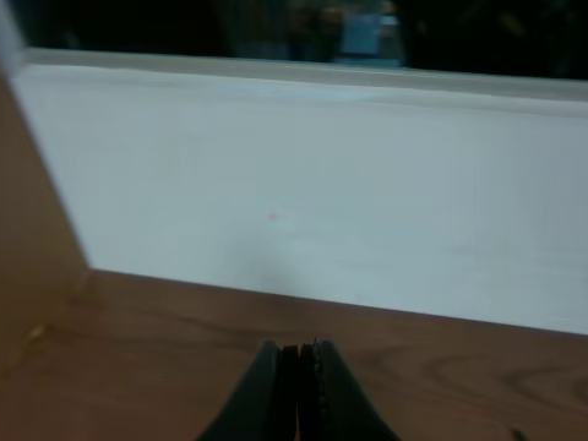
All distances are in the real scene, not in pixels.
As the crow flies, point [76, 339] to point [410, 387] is 20 inches.
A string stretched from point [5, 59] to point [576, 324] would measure 36 inches.
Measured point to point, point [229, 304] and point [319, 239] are 8 inches apart.
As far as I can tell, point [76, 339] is 24 inches from the camera.
